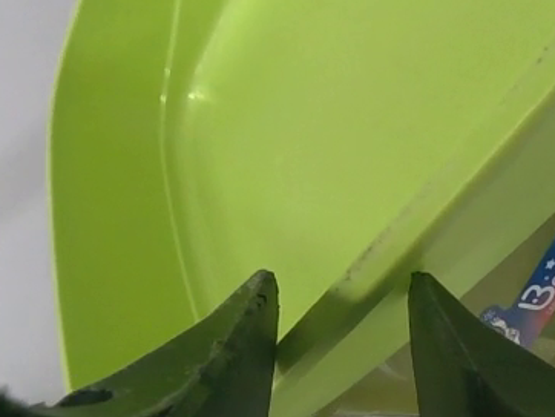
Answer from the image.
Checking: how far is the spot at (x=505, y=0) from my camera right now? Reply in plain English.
From the viewpoint of this photo, the spot at (x=505, y=0) is 18.3 cm away.

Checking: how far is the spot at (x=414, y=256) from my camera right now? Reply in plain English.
From the viewpoint of this photo, the spot at (x=414, y=256) is 13.0 cm away.

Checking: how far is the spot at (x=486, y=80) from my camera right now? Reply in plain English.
From the viewpoint of this photo, the spot at (x=486, y=80) is 18.1 cm away.

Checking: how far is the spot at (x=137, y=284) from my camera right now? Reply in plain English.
From the viewpoint of this photo, the spot at (x=137, y=284) is 30.0 cm away.

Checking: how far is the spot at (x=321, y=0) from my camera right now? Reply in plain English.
From the viewpoint of this photo, the spot at (x=321, y=0) is 28.9 cm away.

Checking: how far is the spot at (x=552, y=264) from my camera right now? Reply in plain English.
From the viewpoint of this photo, the spot at (x=552, y=264) is 22.8 cm away.

